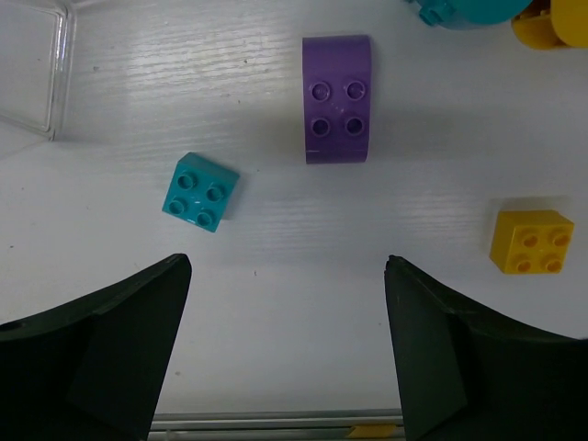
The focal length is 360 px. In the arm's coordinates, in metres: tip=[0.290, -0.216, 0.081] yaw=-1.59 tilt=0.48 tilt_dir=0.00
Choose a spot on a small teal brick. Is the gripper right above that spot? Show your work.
Small teal brick: pixel (203, 186)
Where the gripper would land: (286, 206)
Offset right in the image ≈ -0.042 m
Offset up in the image ≈ 0.017 m
Image right, in the arm's axes = (cos(yaw), sin(yaw)) = (cos(-1.59), sin(-1.59)) = (-0.019, -1.000)
Image up, in the arm's axes = (-sin(yaw), cos(yaw)) = (1.000, -0.019)
Move = offset right × image right + offset up × image up = -0.042 × (-0.019, -1.000) + 0.017 × (1.000, -0.019) = (0.018, 0.042) m
Target = tip + move = (0.290, -0.216) + (0.018, 0.042) = (0.308, -0.174) m
Length of the move = √(0.018² + 0.042²) = 0.046 m
Lined up (within 0.02 m)? 0.046 ≥ 0.02, so no
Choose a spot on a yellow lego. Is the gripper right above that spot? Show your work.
Yellow lego: pixel (531, 239)
Where the gripper would land: (286, 206)
Offset right in the image ≈ 0.135 m
Offset up in the image ≈ -0.011 m
Image right, in the arm's axes = (cos(yaw), sin(yaw)) = (cos(-1.59), sin(-1.59)) = (-0.019, -1.000)
Image up, in the arm's axes = (-sin(yaw), cos(yaw)) = (1.000, -0.019)
Move = offset right × image right + offset up × image up = 0.135 × (-0.019, -1.000) + (-0.011) × (1.000, -0.019) = (-0.014, -0.135) m
Target = tip + move = (0.290, -0.216) + (-0.014, -0.135) = (0.276, -0.351) m
Length of the move = √((-0.014)² + (-0.135)²) = 0.136 m
Lined up (within 0.02 m)? 0.136 ≥ 0.02, so no
